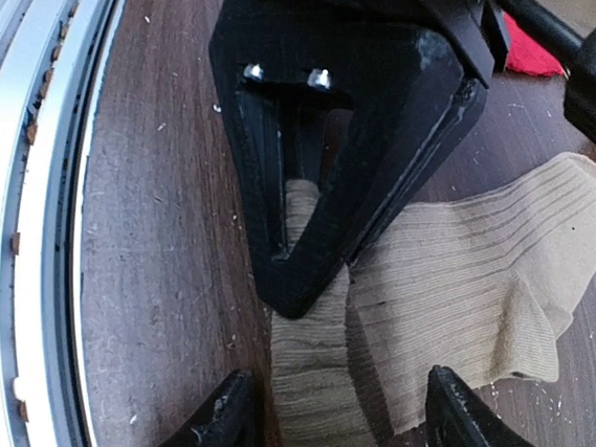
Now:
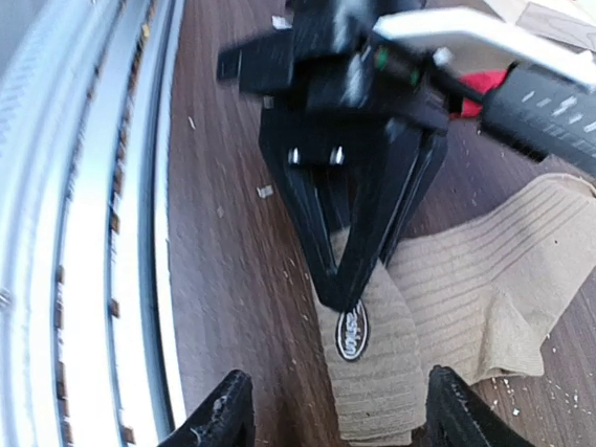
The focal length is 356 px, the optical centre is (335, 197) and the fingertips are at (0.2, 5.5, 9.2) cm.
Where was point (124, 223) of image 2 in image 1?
[41, 131]
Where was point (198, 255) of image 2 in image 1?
[123, 179]
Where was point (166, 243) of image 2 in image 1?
[86, 159]
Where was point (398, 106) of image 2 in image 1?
[442, 12]
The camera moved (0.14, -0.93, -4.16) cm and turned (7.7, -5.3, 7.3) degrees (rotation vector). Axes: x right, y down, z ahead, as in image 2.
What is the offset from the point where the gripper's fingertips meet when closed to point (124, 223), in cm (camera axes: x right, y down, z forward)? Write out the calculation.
Same point in image 1: (41, 131)
Lens distortion: too large to triangulate
Estimated depth ≈ 15.4 cm
Right of the camera ≈ -10.4 cm
Down from the camera ≈ 1.3 cm
From the fingertips = (right, down, depth) - fingertips = (-10.4, 1.3, 15.4) - (0.2, 5.5, 9.2) = (-10.6, -4.2, 6.2) cm
If I closed now, would that point be between the fingertips? no
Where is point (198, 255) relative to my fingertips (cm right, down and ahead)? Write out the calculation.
Same point in image 1: (123, 179)
Lens distortion: too large to triangulate
Estimated depth ≈ 15.6 cm
Right of the camera ≈ -6.4 cm
Down from the camera ≈ 2.7 cm
From the fingertips = (right, down, depth) - fingertips = (-6.4, 2.7, 15.6) - (0.2, 5.5, 9.2) = (-6.6, -2.8, 6.4) cm
If I closed now, would that point be between the fingertips? no
